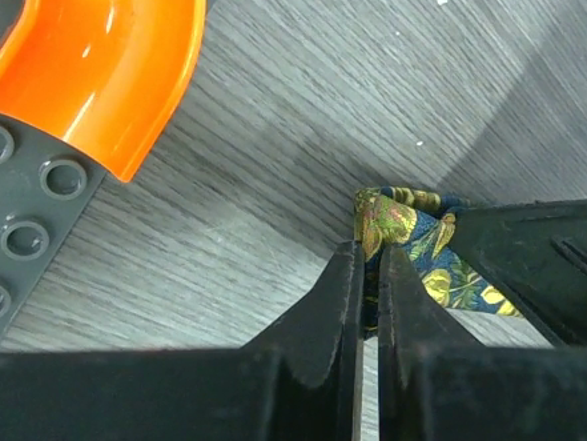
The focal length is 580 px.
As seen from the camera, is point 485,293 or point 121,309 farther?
point 485,293

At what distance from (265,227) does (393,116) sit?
52 millimetres

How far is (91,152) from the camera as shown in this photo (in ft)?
0.411

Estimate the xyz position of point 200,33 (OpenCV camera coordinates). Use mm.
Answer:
(-18, -38, 119)

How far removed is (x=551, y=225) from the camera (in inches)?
6.44

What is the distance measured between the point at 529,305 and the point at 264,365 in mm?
154

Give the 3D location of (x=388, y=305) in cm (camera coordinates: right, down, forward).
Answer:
(1.7, 1.5, 9.9)

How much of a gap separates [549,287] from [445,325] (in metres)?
0.096

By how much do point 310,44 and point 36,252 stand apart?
0.086m

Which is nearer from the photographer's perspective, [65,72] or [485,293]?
[65,72]

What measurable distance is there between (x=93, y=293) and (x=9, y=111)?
6.0cm

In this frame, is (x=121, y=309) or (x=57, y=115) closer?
(x=57, y=115)

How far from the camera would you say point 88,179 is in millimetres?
139

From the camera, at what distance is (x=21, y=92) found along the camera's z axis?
0.116 metres

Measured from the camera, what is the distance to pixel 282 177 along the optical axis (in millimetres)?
170

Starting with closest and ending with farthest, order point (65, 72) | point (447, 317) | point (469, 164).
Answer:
point (447, 317)
point (65, 72)
point (469, 164)

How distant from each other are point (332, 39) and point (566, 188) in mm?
122

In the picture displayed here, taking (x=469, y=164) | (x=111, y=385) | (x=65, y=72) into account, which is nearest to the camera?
(x=111, y=385)

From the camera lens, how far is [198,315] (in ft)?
0.576

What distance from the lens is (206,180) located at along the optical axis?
0.162m

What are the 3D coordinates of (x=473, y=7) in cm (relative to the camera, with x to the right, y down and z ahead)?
(5.8, -6.8, 17.5)

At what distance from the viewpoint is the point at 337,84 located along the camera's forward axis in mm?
166

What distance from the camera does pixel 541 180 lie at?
0.213 m
